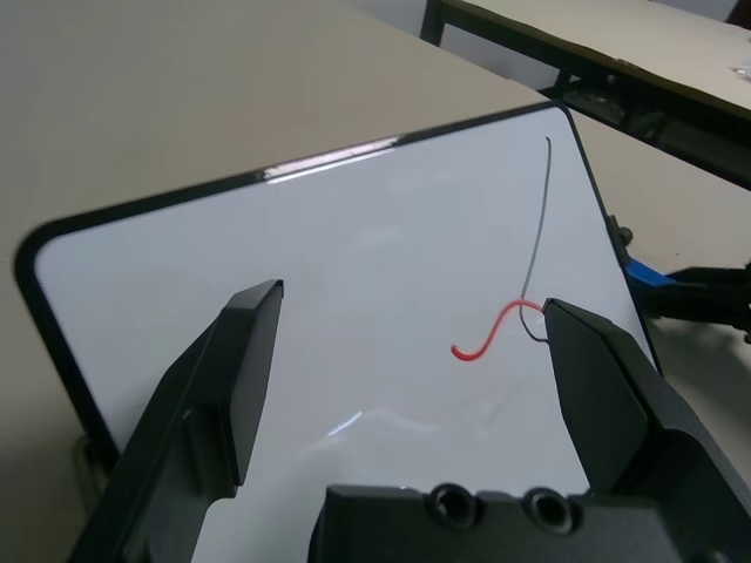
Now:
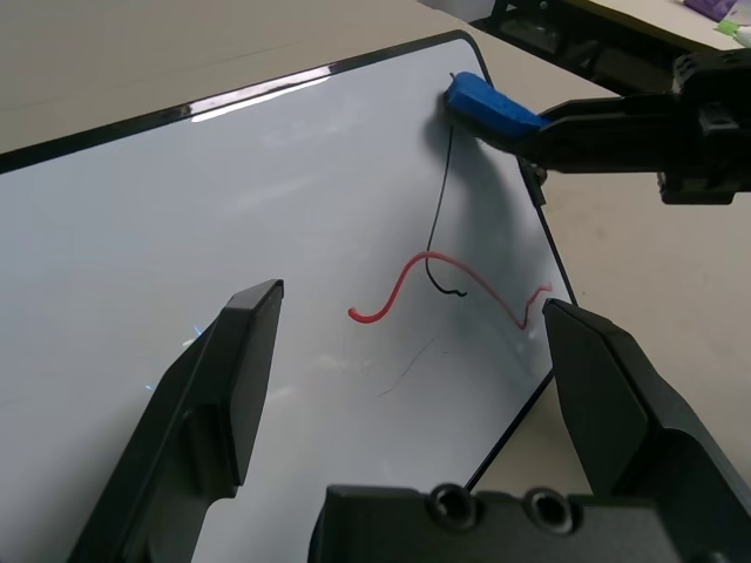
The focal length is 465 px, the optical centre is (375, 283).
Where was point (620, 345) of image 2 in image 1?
on the gripper
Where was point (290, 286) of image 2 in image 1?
[405, 320]
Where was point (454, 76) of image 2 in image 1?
[550, 141]
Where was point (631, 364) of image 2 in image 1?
on the gripper
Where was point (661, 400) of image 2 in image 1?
on the gripper
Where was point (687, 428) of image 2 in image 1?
on the gripper
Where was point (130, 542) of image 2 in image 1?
on the gripper
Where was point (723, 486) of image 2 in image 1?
on the gripper
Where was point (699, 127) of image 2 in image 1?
out of view
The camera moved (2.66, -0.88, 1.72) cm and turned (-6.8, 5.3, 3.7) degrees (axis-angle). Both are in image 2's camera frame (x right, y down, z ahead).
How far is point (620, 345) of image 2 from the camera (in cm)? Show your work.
Same point in image 1: it moves with the camera, so can't triangulate
Estimated depth ≈ 9.5 cm
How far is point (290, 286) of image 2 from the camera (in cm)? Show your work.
Same point in image 1: (405, 320)
Lens distortion: small
Without the rotation = (405, 320) rotated by (6.8, -5.3, -3.7) degrees = (362, 264)
Disparity in x = 362 − 290 = 72 px
Pixels from centre = 362 − 375 = -13 px
Depth = (focal length × move right − pixels from centre × move ahead) / disparity = (465 × 2.66 − (-13) × 1.72) / 72 = (1236.9 − (-22.36)) / 72 = 1259.26 / 72 = 17.5 cm
